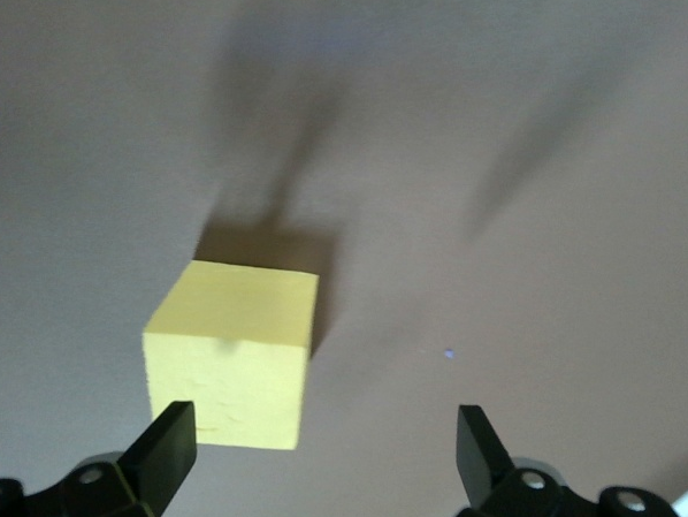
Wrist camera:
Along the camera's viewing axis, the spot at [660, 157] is 19 cm out.
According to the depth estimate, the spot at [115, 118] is 19 cm from the camera.
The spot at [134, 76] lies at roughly 18 cm from the camera.
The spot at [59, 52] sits 18 cm from the camera.
